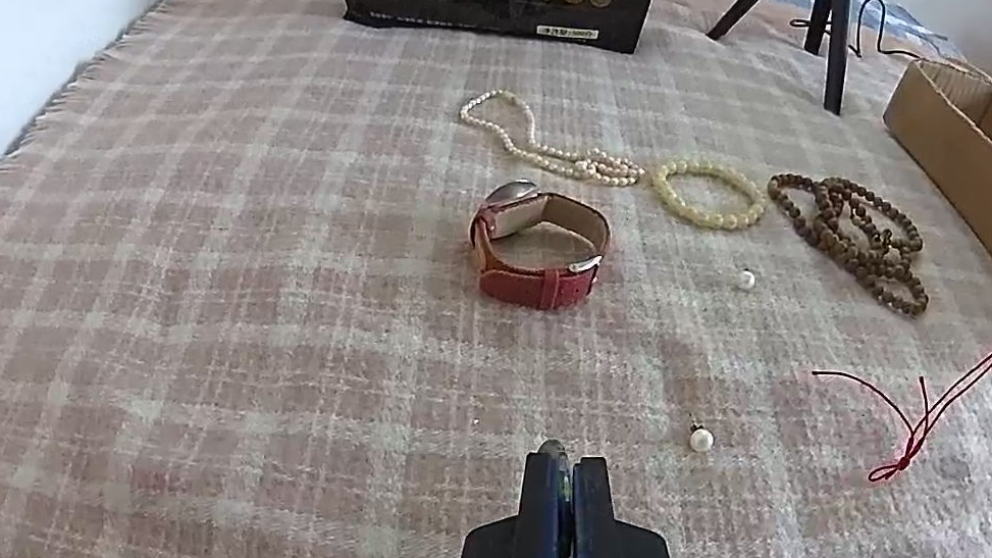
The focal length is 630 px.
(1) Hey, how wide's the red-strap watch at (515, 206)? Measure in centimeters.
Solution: Maybe 5.7 centimeters.
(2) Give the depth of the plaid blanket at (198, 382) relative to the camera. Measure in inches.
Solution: It's about 8.2 inches away.
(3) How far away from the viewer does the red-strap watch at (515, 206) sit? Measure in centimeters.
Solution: Somewhere near 27.4 centimeters.
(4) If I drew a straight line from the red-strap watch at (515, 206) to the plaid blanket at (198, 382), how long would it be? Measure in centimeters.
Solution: approx 15.2 centimeters
